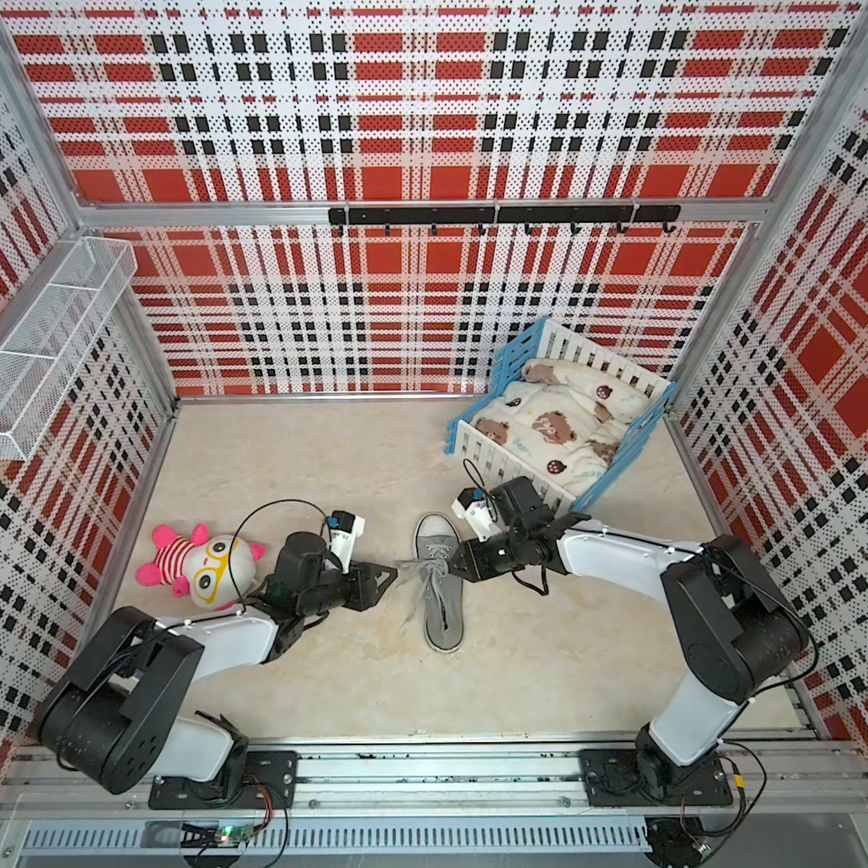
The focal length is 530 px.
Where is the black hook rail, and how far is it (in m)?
(386, 215), 0.899 m
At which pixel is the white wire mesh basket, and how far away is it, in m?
(3, 414), 0.698 m
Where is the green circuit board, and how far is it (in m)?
(192, 835), 0.736 m
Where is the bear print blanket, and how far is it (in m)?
(573, 426), 1.039 m
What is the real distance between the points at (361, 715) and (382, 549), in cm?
28.3
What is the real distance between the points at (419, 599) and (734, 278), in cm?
83.9
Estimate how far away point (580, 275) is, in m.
1.05
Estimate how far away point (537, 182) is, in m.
0.90
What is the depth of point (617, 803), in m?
0.72
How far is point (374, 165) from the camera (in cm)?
86.7
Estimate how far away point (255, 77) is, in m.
0.77
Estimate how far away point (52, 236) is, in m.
0.87
